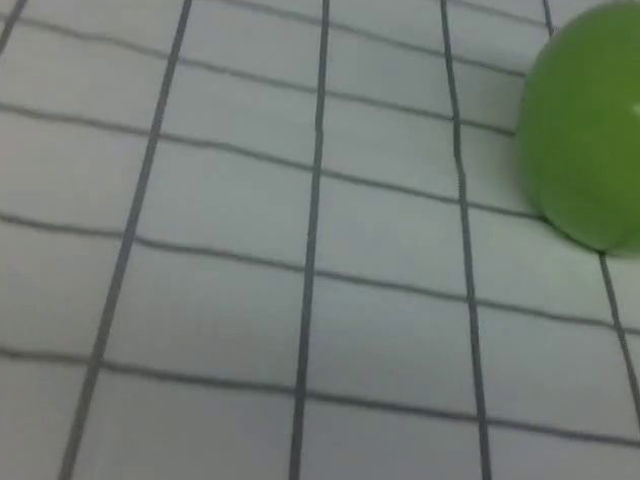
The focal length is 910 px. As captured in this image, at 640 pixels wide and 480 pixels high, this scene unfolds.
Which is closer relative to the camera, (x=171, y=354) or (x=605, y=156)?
(x=171, y=354)

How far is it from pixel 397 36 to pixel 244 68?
0.07m

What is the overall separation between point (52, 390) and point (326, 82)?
14.3 cm

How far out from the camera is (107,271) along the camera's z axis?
232 mm

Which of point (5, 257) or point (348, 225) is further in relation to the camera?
point (348, 225)

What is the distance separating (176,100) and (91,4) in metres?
0.05

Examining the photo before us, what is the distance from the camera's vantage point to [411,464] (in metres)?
0.22

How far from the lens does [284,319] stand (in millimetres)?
235

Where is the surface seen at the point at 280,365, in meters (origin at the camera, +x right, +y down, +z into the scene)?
(-0.009, 0.030, 0.225)

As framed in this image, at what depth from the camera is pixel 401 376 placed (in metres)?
0.23

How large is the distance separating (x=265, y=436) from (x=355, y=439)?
21 millimetres

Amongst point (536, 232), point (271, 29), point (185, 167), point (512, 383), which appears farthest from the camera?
point (271, 29)

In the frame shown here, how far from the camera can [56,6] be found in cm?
29.4

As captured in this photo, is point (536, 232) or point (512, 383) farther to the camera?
point (536, 232)

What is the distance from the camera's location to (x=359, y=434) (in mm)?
218

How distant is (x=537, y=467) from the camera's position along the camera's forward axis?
0.23m

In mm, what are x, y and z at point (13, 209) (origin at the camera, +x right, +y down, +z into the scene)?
(-75, -8, 237)

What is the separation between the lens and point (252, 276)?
0.794ft

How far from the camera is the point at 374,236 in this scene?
26.3 centimetres

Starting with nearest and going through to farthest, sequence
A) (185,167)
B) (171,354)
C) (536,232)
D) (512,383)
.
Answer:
(171,354)
(512,383)
(185,167)
(536,232)

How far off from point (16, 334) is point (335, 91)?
134 millimetres

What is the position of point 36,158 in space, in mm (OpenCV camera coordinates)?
(-74, -22, 250)

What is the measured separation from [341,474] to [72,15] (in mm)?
170
